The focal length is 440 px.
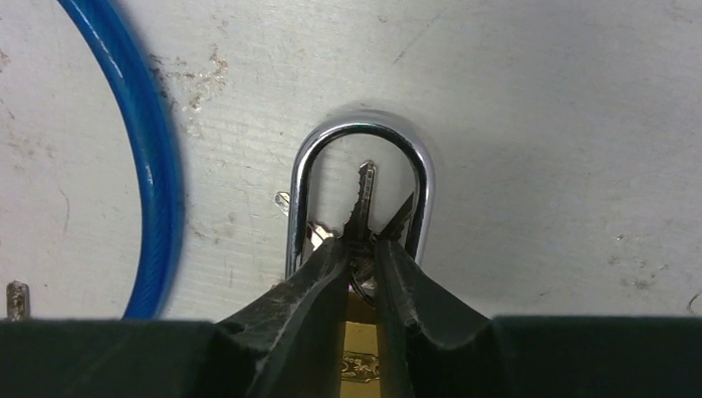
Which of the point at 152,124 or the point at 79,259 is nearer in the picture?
the point at 152,124

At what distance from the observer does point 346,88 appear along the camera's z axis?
0.445 ft

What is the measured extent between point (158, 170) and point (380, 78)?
0.080 m

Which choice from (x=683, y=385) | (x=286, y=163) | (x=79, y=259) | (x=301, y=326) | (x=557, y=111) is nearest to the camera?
(x=683, y=385)

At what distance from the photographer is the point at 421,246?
14.9 cm

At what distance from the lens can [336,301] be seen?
126mm

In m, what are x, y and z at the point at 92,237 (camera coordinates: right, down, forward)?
(-0.102, 0.015, 0.175)

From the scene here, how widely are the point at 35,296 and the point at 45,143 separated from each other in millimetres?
75

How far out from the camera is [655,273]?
143 mm

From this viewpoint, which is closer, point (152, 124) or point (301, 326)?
point (301, 326)

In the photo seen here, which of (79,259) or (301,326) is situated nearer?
(301,326)

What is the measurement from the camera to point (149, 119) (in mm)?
142

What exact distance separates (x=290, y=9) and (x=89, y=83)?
7.5cm

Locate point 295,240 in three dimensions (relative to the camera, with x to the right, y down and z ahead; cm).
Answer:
(-1.9, 1.5, 15.4)

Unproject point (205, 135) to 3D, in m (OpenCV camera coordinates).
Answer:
(-0.049, -0.022, 0.150)

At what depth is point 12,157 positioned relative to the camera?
0.544 ft

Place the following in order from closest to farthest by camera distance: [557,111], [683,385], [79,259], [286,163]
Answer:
1. [683,385]
2. [557,111]
3. [286,163]
4. [79,259]

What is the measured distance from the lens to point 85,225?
6.82 inches

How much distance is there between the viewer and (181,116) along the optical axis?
0.486ft

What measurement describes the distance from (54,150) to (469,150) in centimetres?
14.8

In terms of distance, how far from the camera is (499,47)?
12.3 centimetres

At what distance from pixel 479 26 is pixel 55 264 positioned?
0.187m

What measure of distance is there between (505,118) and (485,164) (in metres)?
0.016
